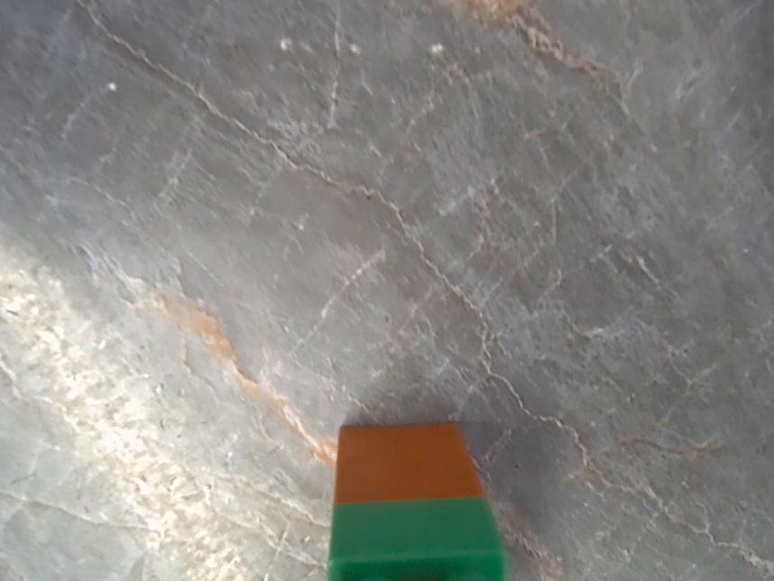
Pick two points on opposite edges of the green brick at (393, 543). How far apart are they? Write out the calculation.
Real span: about 3.1 cm
Edges: (330, 545), (503, 542)
Apparent span = sqrt((503 - 330)^2 + (545 - 542)^2) = 173 px
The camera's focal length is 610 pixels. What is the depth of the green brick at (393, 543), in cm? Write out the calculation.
Depth = focal length * real span / apparent span = 610 * 3.1 / 173 = 10.9 cm
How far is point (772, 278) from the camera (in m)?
0.156
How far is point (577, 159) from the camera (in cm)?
14.5
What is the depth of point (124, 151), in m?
0.138
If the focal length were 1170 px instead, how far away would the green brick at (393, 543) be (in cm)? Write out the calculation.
Depth = focal length * real span / apparent span = 1170 * 3.1 / 173 = 21.0 cm
